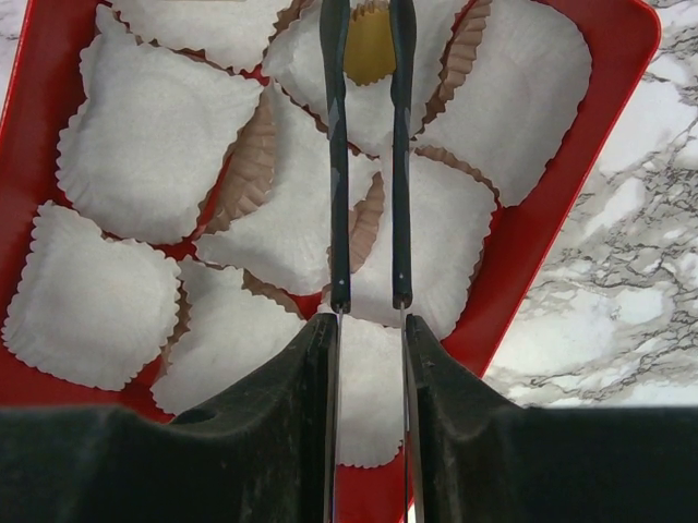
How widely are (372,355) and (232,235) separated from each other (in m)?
0.096

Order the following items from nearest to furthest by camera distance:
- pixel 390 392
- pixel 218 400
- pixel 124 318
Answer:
1. pixel 218 400
2. pixel 124 318
3. pixel 390 392

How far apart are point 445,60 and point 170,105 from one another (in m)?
0.119

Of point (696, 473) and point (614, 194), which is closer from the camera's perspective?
point (696, 473)

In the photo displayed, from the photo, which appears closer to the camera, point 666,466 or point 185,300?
point 666,466

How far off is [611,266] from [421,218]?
0.388 ft

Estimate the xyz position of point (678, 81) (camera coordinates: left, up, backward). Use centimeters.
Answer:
(-16.9, 9.3, -22.7)

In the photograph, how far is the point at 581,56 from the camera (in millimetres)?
205

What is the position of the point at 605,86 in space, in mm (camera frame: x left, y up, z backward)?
(-106, 72, -186)

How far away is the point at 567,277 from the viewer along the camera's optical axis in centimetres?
25.4

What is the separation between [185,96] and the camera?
0.205 meters

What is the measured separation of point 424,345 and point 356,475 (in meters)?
0.172

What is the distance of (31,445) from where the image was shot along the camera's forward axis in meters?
0.034

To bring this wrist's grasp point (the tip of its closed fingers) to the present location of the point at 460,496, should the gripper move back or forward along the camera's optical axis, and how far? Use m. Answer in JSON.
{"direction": "back", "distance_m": 0.100}

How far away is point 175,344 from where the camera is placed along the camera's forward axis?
0.770ft

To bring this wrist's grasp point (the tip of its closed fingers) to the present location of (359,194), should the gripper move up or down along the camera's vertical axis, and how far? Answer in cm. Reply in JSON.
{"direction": "up", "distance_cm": 5.0}

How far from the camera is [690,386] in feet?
0.918

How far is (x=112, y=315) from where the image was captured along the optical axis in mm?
240

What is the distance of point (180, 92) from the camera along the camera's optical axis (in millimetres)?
205

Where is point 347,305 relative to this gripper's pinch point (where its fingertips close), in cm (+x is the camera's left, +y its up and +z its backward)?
(0.8, 0.6, 0.1)

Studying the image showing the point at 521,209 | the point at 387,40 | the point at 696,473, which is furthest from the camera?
the point at 521,209

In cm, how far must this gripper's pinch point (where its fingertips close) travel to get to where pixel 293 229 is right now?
8.9

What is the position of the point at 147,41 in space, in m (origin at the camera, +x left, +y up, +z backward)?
(0.080, 0.088, -0.196)

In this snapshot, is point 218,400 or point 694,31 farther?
point 694,31

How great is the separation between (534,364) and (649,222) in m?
0.102

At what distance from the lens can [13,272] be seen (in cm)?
21.1

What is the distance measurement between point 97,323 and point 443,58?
8.08 inches
